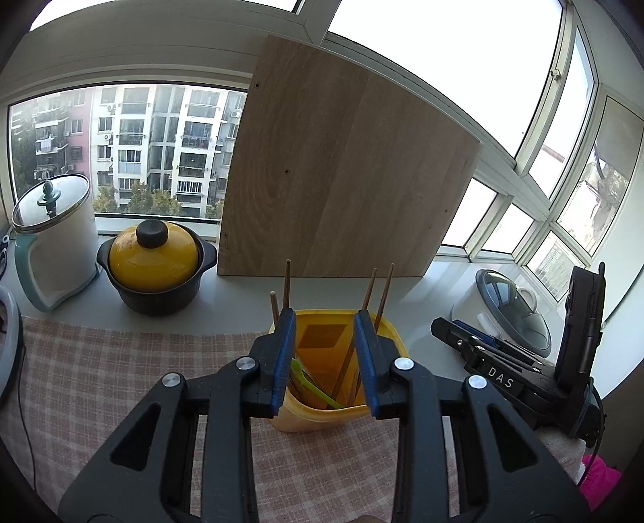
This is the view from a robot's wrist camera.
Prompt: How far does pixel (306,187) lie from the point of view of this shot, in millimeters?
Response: Roughly 404 mm.

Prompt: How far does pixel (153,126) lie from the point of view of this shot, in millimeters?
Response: Roughly 335 mm.

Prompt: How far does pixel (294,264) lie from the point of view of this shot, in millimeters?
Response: Roughly 488 mm.

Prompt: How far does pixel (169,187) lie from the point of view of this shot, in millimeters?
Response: Roughly 429 mm.

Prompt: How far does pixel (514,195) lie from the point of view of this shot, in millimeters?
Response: Roughly 761 mm.

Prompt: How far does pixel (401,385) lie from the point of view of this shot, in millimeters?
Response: Roughly 74 mm.

